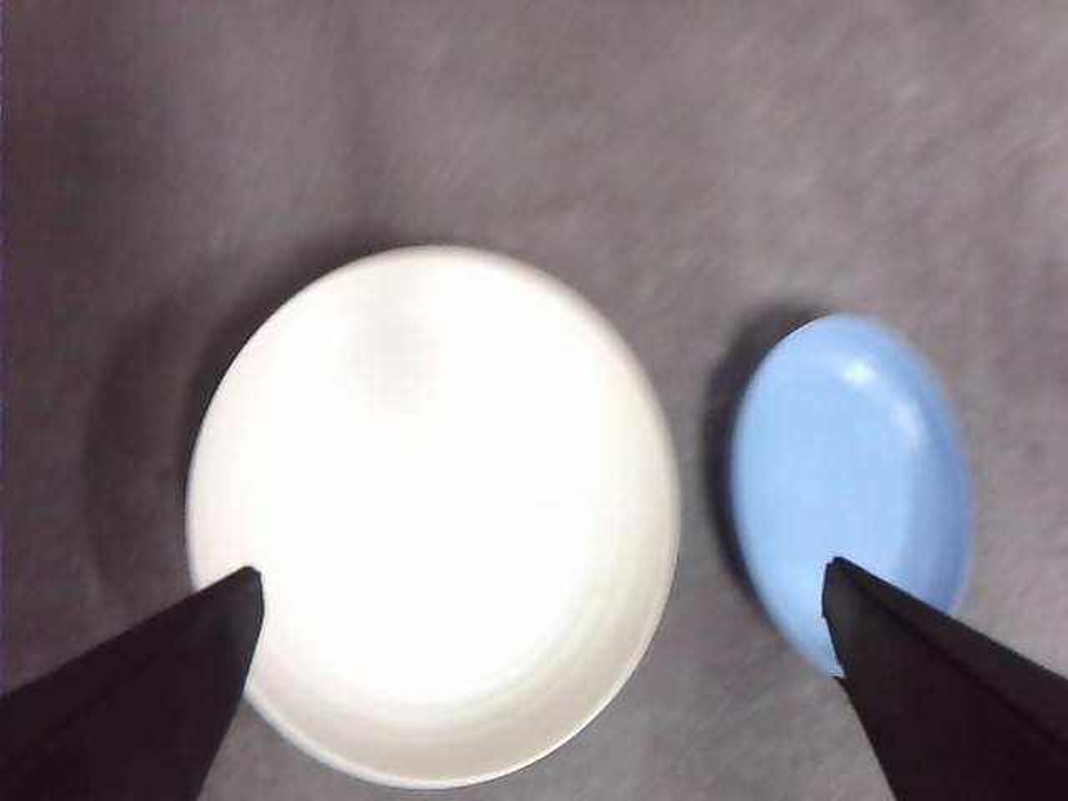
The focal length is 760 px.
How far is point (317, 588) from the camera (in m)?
0.284
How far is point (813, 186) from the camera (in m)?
0.479
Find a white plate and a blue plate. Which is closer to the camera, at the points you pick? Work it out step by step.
White plate: at (434, 509), depth ~ 31.3 cm
Blue plate: at (855, 468), depth ~ 44.8 cm
Comparison: 31.3 < 44.8
Closer to the camera: white plate
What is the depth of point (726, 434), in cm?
40.6
